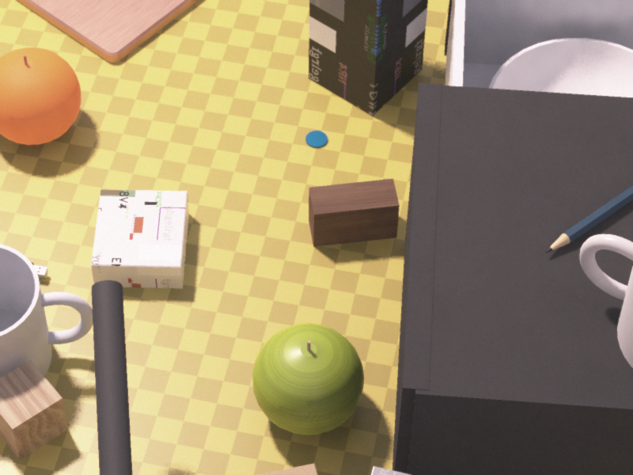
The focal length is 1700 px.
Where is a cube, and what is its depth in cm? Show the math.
Position in the image: (29, 410)
Endpoints: (5, 375), (47, 441)
Span in the image = sqrt((47 - 5)^2 + (441 - 375)^2) = 78 px
Real span: about 5.9 cm
Depth = focal length * real span / span in the image = 1700 * 5.9 / 78 = 128.6 cm
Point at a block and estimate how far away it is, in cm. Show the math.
Position in the image: (353, 212)
Endpoints: (309, 217), (398, 207)
Span in the image = sqrt((398 - 309)^2 + (217 - 207)^2) = 90 px
Real span: about 7.3 cm
Depth = focal length * real span / span in the image = 1700 * 7.3 / 90 = 137.9 cm
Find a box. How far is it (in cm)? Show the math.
Position in the image: (141, 238)
Endpoints: (136, 287), (144, 191)
Span in the image = sqrt((144 - 136)^2 + (287 - 191)^2) = 96 px
Real span: about 8.2 cm
Depth = focal length * real span / span in the image = 1700 * 8.2 / 96 = 145.2 cm
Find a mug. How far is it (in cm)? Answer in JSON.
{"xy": [34, 324], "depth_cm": 126.1}
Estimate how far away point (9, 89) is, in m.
1.406
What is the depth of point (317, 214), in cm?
136.4
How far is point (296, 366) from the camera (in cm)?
123.4
